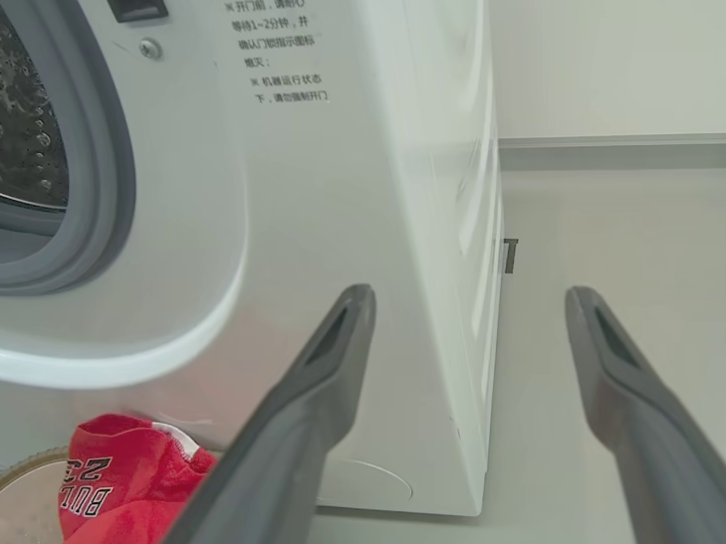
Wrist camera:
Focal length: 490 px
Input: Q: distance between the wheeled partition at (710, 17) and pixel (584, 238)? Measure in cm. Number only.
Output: 34.5
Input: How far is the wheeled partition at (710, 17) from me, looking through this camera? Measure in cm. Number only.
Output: 58.0
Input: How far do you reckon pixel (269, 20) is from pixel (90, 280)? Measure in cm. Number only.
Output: 21.6
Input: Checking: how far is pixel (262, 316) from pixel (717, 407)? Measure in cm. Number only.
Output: 45.3
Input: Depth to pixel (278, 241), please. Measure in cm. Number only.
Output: 22.9
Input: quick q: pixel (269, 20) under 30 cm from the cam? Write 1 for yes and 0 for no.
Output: 1
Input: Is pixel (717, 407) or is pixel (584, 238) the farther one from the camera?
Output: pixel (584, 238)
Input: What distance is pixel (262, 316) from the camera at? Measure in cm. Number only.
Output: 27.0
